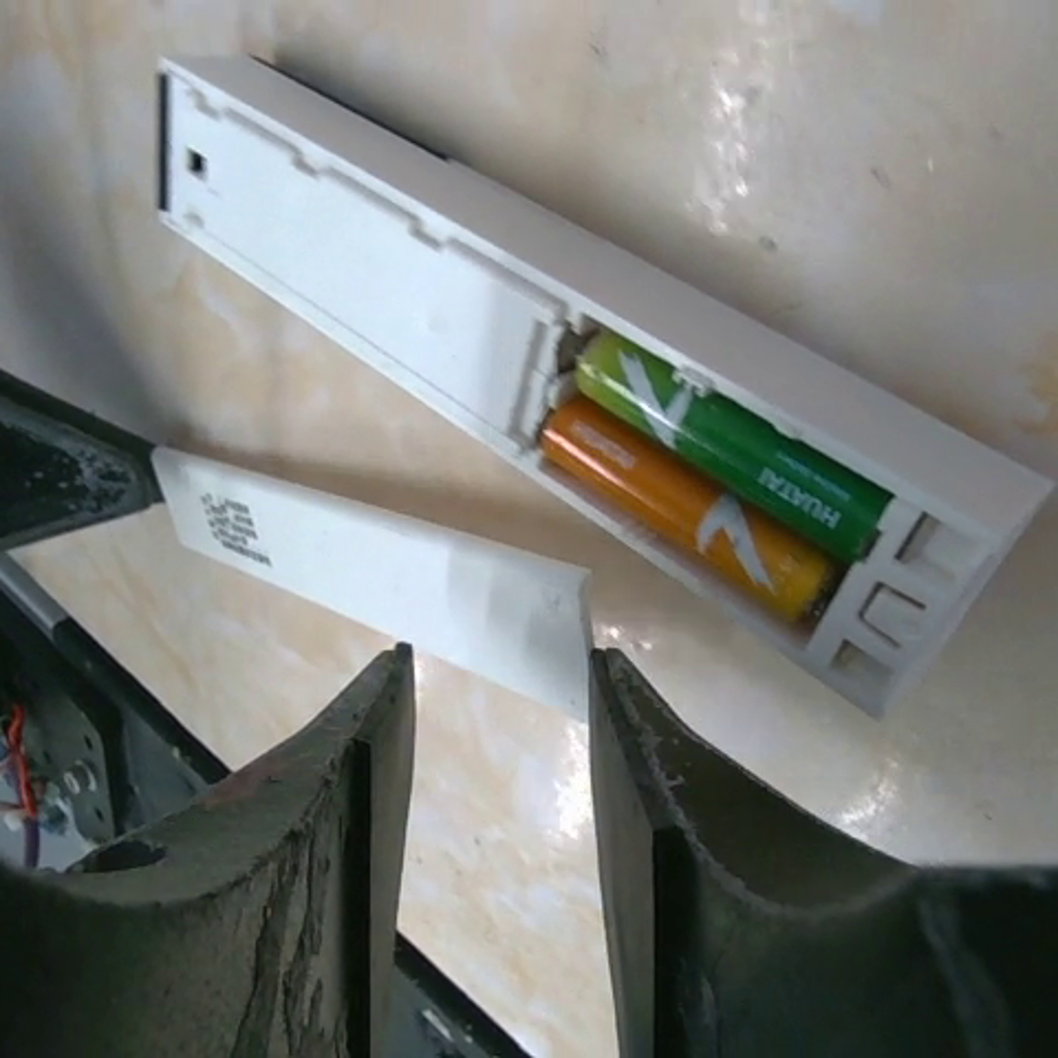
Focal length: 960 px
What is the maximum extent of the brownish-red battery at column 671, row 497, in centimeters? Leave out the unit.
4.3
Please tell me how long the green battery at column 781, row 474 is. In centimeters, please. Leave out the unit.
4.3
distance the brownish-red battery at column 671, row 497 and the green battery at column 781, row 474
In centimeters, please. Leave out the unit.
1.6
